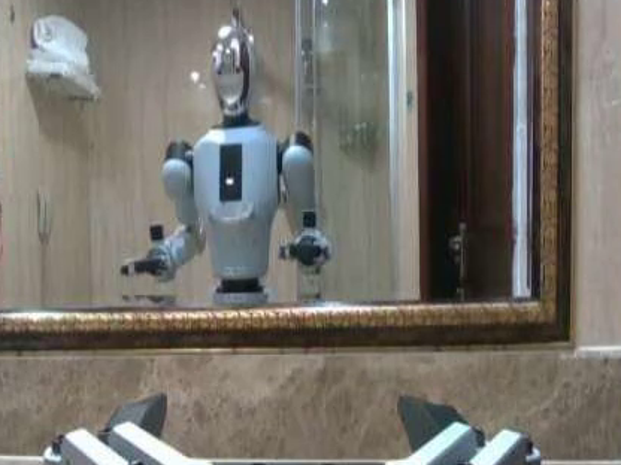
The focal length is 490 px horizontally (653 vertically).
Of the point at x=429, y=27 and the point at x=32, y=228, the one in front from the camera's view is the point at x=429, y=27.
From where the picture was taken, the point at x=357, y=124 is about 9 feet away.
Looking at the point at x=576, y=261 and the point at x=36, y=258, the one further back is the point at x=36, y=258.
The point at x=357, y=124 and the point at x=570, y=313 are 7 feet apart.
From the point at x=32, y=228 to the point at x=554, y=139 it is 8 feet.
